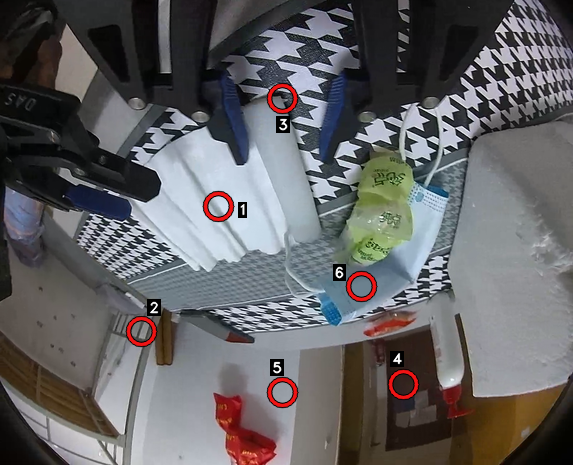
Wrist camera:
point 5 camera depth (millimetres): 1003
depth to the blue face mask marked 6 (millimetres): 145
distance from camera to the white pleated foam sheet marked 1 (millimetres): 163
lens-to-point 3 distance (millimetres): 109
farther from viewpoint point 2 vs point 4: point 4
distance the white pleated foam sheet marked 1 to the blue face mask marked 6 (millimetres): 120
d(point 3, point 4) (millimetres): 3877
